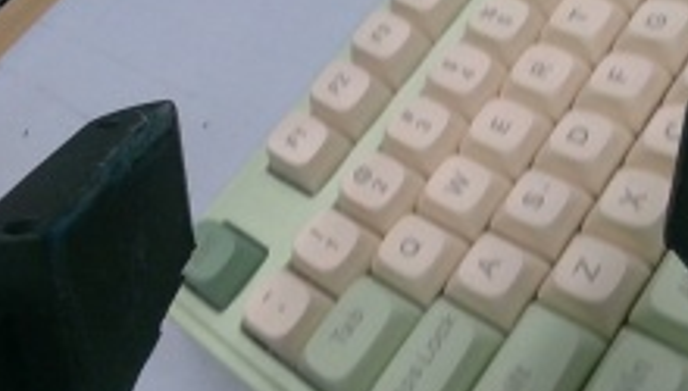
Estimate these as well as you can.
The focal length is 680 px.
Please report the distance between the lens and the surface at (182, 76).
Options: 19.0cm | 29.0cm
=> 29.0cm
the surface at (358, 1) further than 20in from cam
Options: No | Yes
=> No
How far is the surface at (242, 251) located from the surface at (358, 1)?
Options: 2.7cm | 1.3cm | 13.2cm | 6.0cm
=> 13.2cm
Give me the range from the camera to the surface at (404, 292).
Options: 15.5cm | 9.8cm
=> 15.5cm
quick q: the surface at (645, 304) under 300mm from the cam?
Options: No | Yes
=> Yes
